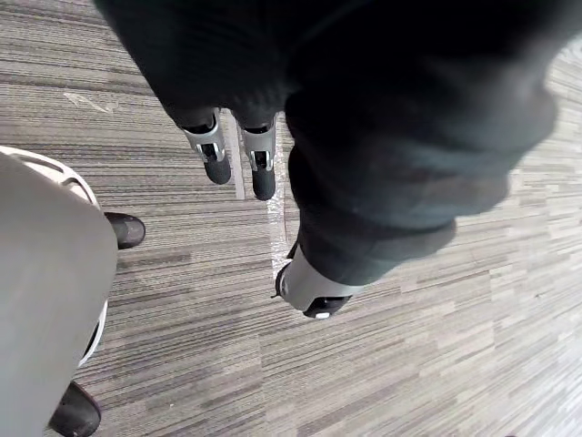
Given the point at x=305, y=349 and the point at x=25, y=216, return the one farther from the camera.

the point at x=305, y=349

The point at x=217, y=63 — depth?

roughly 72 mm

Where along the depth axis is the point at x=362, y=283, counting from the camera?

roughly 110 mm

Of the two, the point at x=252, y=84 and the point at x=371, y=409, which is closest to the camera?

the point at x=252, y=84

